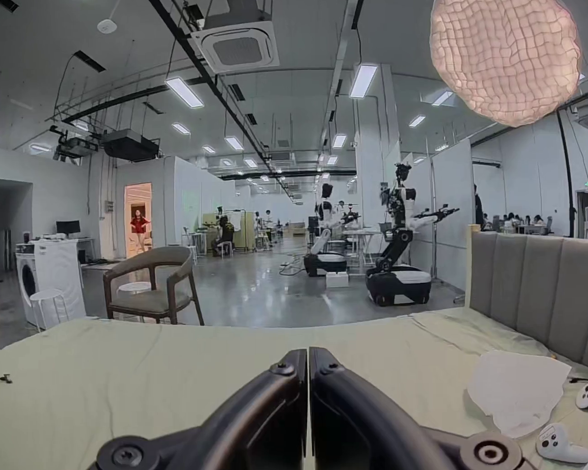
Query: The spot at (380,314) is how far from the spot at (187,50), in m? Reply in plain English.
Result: They're about 4.4 m apart.
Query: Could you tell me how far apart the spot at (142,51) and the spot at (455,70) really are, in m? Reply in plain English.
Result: Approximately 6.2 m.
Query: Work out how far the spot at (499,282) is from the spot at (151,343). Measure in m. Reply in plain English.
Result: I'd say 1.3 m.
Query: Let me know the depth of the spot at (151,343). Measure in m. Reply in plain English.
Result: Estimated at 0.8 m.
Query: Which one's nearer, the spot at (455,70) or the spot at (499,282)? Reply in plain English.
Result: The spot at (499,282) is nearer.
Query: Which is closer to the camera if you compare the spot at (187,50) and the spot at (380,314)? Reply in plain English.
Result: The spot at (380,314) sits closer.
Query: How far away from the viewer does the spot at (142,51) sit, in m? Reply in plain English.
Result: 4.1 m or so.
